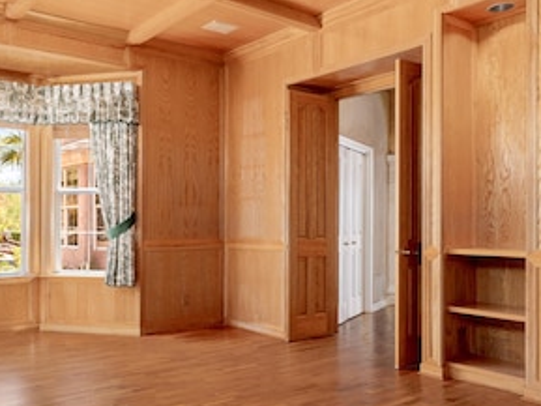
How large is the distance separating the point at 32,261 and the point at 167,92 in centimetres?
228

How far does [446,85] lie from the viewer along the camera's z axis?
4.33 m

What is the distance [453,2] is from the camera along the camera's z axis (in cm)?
429

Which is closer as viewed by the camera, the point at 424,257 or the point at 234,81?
the point at 424,257

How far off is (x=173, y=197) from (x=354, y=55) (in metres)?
2.26

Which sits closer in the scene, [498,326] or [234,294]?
[498,326]

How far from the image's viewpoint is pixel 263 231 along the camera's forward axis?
5.77 m

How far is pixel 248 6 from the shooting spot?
4681mm

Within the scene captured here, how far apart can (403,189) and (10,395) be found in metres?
3.37

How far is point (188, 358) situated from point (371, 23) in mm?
3188

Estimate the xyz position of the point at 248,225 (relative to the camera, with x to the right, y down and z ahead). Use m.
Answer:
(-0.27, 0.25, 5.91)

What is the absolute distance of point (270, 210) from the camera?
5705 mm

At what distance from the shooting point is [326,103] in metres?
5.80

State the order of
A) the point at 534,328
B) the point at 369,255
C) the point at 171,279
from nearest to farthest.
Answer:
the point at 534,328 → the point at 171,279 → the point at 369,255

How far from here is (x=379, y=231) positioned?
8105 mm

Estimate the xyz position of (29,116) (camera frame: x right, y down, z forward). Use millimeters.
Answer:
(-2461, -874, 5309)

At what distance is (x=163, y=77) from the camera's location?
5.78 metres

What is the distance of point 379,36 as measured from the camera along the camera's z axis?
4.78m

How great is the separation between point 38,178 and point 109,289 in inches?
54.6

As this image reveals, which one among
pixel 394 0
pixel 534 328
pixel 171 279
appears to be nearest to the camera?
pixel 534 328

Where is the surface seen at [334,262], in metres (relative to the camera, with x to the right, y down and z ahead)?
(0.62, 0.63, 5.80)

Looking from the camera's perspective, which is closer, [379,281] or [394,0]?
[394,0]

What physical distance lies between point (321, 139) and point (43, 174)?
2.89 metres
